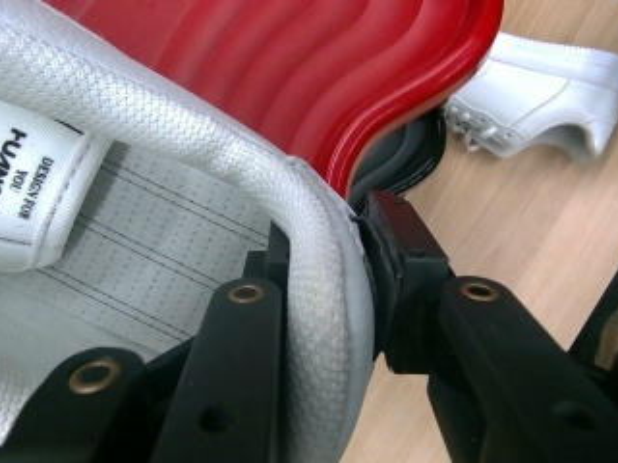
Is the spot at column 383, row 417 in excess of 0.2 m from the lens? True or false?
True
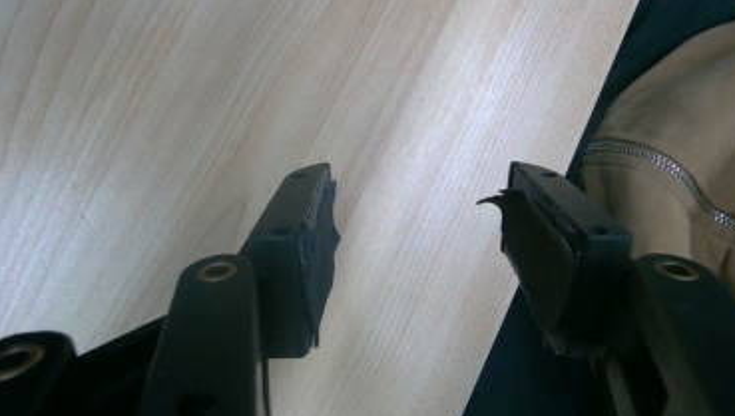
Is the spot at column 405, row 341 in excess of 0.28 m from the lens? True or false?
False
